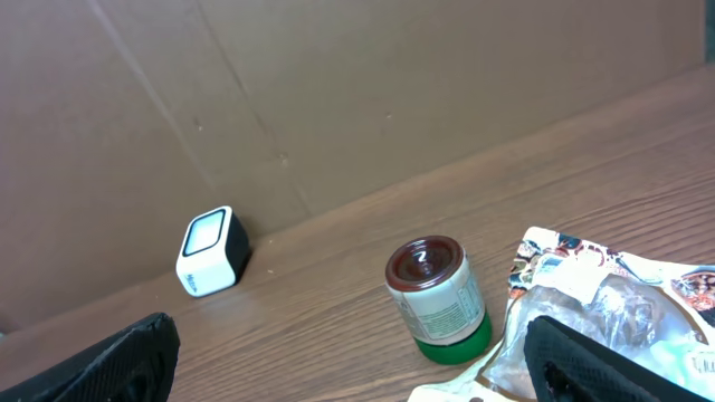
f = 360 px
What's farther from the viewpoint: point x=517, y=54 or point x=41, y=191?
point x=41, y=191
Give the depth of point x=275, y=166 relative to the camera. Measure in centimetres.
61.9 centimeters
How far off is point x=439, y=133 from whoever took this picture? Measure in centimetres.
58.1 centimeters
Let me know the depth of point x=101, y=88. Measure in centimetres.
57.4 centimeters
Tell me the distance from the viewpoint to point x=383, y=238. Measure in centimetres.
48.8 centimeters
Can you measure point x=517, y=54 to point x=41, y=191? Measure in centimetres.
85.2 centimeters
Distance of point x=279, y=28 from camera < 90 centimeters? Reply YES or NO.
YES
